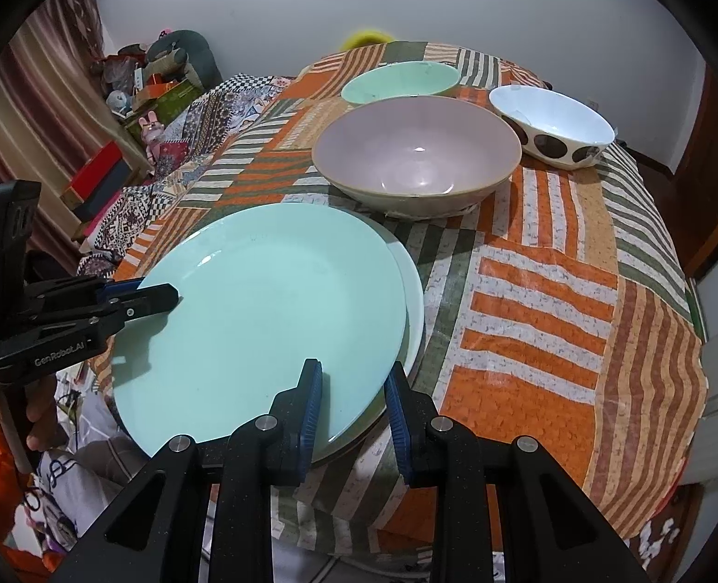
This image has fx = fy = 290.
Find a mint plate and give the pixel. -> [265, 308]
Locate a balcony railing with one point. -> Balcony railing not found
What's the distance from my viewpoint to the surface at [187, 266]? In cm, please. -> 18.3 cm
